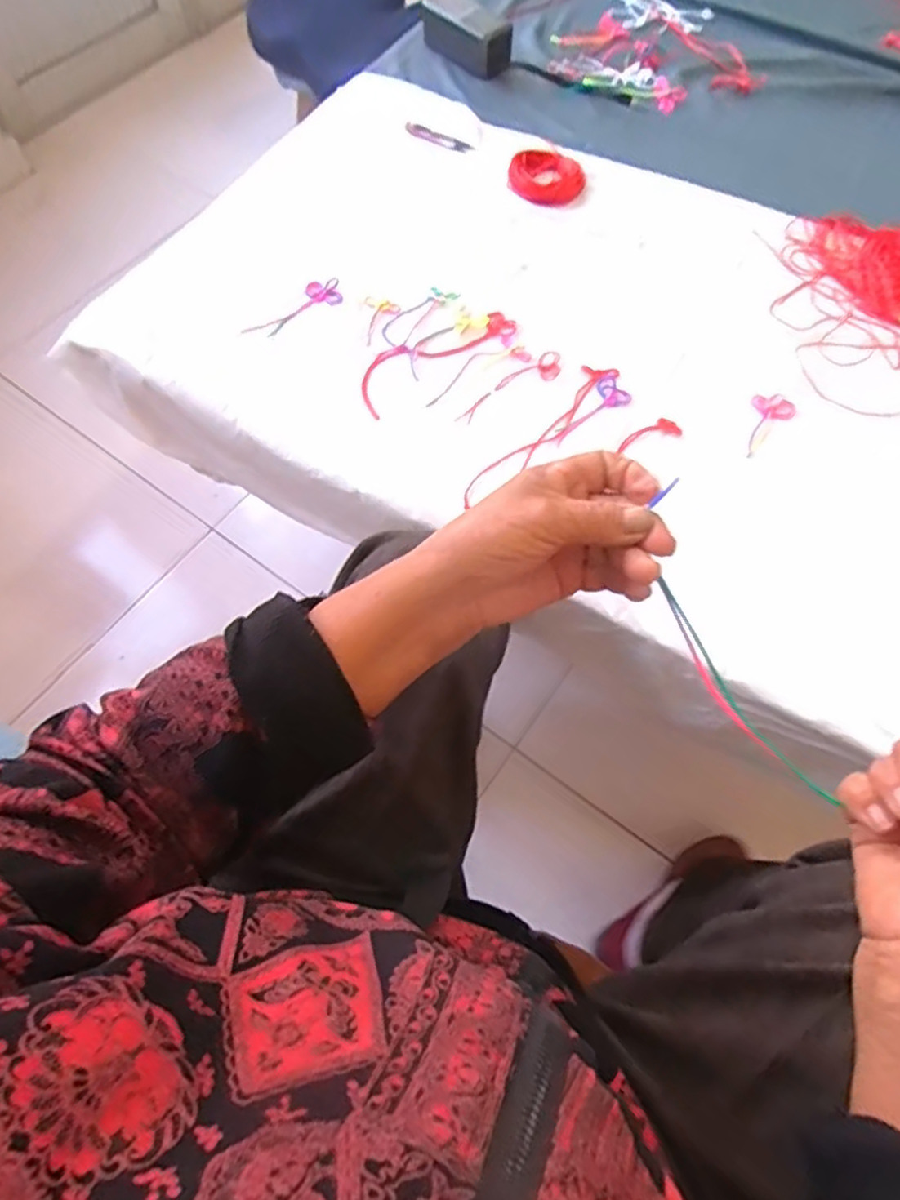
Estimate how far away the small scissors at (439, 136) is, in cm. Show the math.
Edges: (405, 126), (472, 151)
Physical size across the view ~ 8.9 cm
Apparent size = sqrt((472 - 405)**2 + (151 - 126)**2) = 72 px
Focal length ~ 650 px
Distance from the camera = focal length * physical size / apparent size = 650 * 8.9 / 72 = 80.3 cm
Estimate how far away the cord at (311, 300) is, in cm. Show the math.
Edges: (242, 332), (339, 286)
Physical size across the view ~ 11.4 cm
Apparent size = sqrt((339 - 242)**2 + (332 - 286)**2) = 107 px
Distance from the camera = focal length * physical size / apparent size = 650 * 11.4 / 107 = 69.3 cm
